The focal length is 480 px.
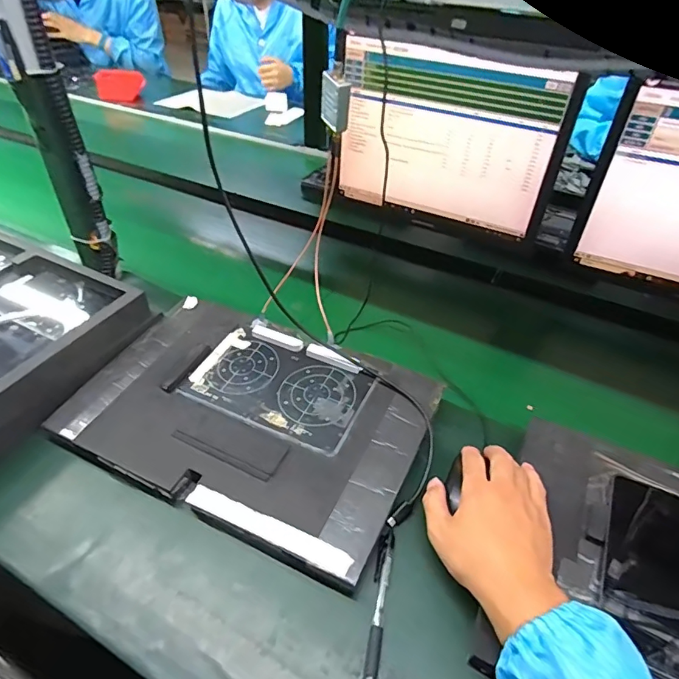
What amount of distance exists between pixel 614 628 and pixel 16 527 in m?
0.528

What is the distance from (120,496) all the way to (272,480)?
163 millimetres

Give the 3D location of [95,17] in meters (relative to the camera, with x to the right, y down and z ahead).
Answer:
(-0.874, -1.150, 1.710)

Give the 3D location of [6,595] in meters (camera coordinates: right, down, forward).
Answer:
(-0.632, 0.486, 0.909)

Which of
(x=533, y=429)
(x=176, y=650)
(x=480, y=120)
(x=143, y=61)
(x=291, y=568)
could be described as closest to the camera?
(x=176, y=650)

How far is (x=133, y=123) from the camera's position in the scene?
1.569 m

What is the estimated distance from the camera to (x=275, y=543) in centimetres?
44.6

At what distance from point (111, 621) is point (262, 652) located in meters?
0.135

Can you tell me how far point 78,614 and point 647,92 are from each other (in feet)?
2.636

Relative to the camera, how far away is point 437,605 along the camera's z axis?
42.7cm

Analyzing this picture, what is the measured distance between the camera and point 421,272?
36.65 inches

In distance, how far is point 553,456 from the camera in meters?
0.511

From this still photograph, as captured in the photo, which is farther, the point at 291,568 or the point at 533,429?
the point at 533,429

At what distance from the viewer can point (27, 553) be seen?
17.77 inches

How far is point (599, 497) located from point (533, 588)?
146 mm

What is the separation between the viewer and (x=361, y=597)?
430 millimetres

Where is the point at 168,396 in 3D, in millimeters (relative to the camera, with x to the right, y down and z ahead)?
(-199, 66, 557)

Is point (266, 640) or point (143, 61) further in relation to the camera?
point (143, 61)

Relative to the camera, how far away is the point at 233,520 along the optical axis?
0.459 m

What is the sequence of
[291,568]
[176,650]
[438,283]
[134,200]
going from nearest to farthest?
1. [176,650]
2. [291,568]
3. [438,283]
4. [134,200]

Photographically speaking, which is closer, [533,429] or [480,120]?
[533,429]

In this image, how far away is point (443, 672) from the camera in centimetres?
38.9

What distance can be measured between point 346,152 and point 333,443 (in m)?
0.518
